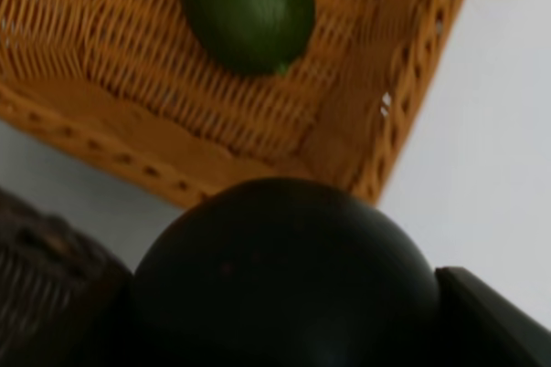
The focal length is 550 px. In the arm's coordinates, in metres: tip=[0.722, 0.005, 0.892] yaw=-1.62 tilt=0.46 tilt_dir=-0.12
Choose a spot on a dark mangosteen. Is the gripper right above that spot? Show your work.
Dark mangosteen: at (281, 270)
Where the gripper would land: (278, 288)
Gap right in the picture ≈ -0.002 m
Gap up in the picture ≈ 0.010 m
Picture right, in the arm's axes = (cos(yaw), sin(yaw)) = (cos(-1.62), sin(-1.62)) = (-0.049, -0.999)
Picture up, in the arm's axes = (-sin(yaw), cos(yaw)) = (0.999, -0.049)
Move = gap right × picture right + gap up × picture up = -0.002 × (-0.049, -0.999) + 0.010 × (0.999, -0.049) = (0.010, 0.002) m
Goal = tip + move = (0.722, 0.005) + (0.010, 0.002) = (0.732, 0.007) m
Distance to move = √(0.010² + 0.002²) = 0.010 m
Lined up (within 0.02 m)? 0.010 < 0.02, so yes
